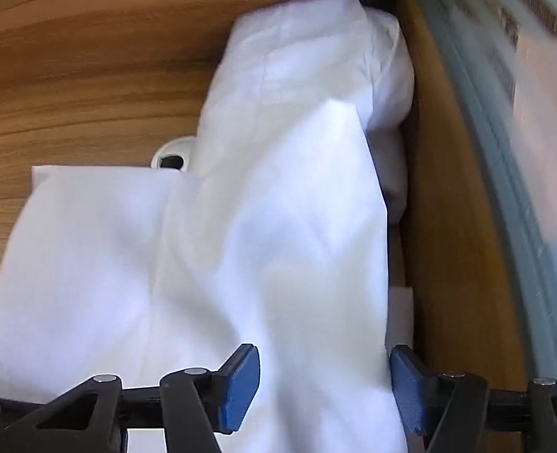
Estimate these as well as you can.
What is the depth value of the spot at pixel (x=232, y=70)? roughly 287 millimeters
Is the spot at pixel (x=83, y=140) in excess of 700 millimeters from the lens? nope
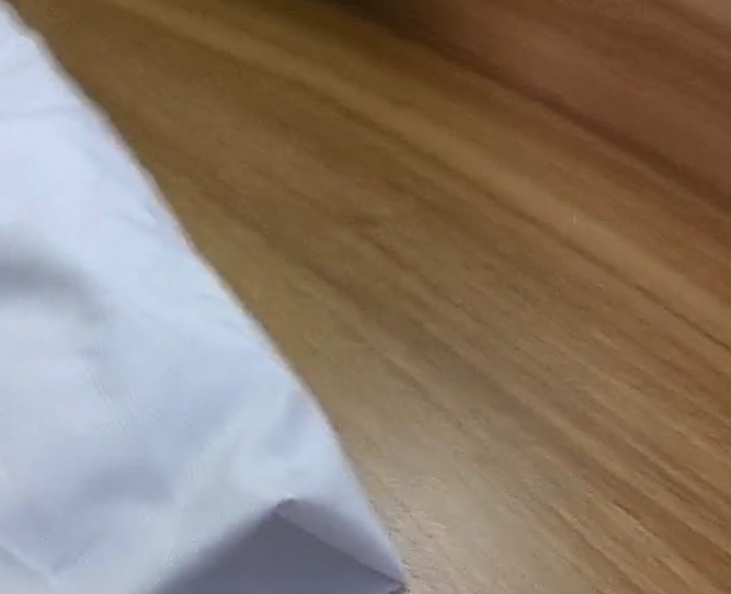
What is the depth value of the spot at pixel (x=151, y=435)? roughly 170 millimeters
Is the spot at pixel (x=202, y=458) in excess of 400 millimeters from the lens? nope
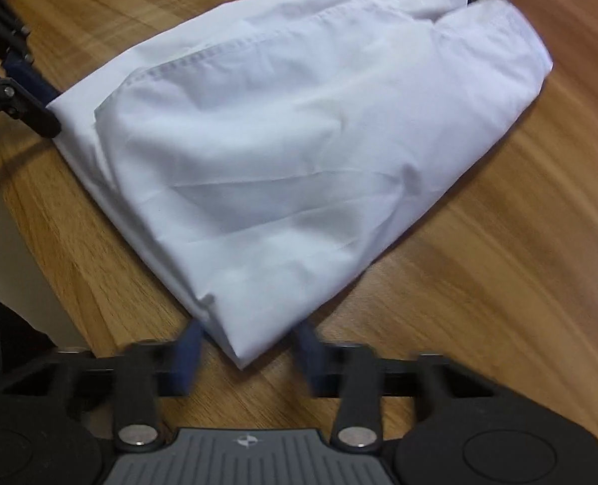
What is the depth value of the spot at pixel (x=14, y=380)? roughly 61 millimeters
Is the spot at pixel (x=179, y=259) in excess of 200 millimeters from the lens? nope
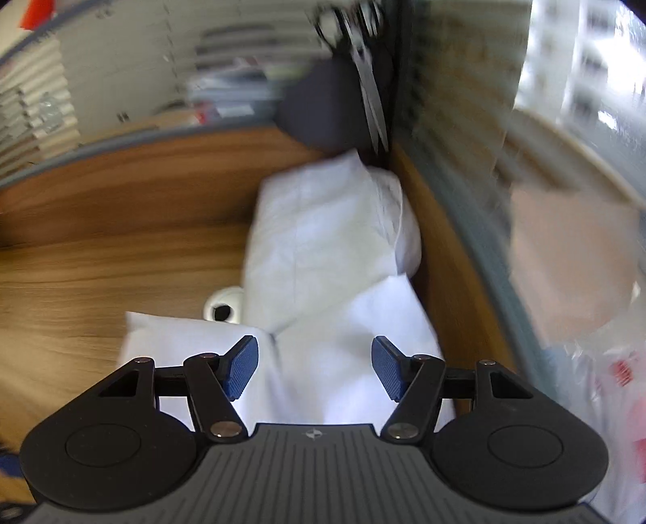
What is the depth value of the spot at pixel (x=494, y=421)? roughly 55 millimeters
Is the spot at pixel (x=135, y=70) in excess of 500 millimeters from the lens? nope
